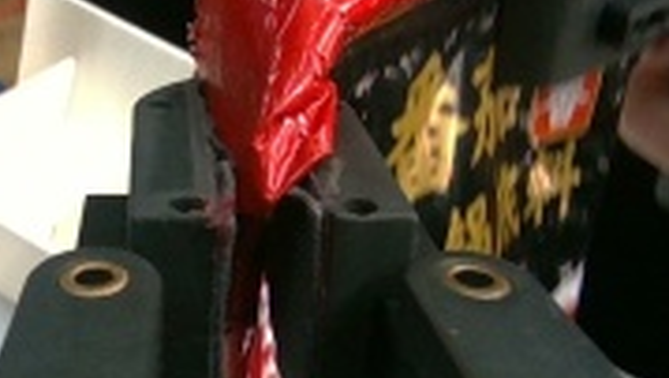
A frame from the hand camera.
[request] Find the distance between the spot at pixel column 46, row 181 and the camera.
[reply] The spot at pixel column 46, row 181 sits about 0.423 metres away.
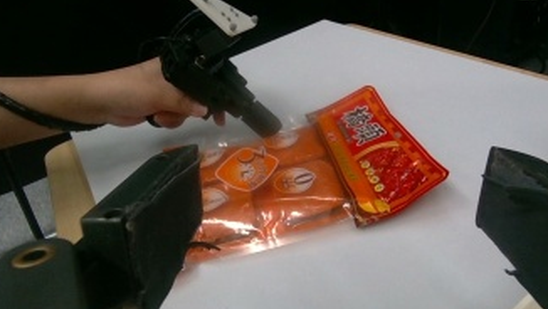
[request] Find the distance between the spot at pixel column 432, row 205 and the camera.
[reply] The spot at pixel column 432, row 205 sits about 0.303 metres away.
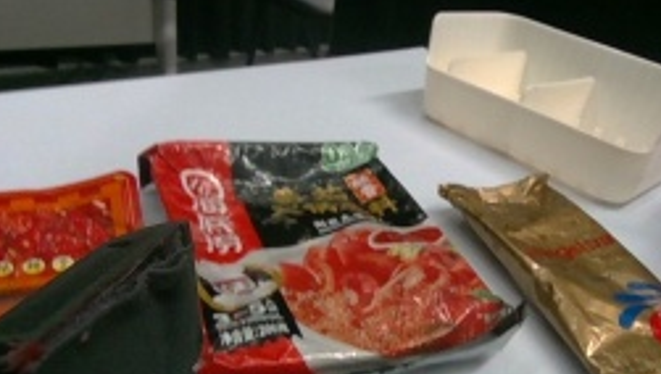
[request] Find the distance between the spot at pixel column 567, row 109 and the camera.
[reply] The spot at pixel column 567, row 109 sits about 0.517 metres away.
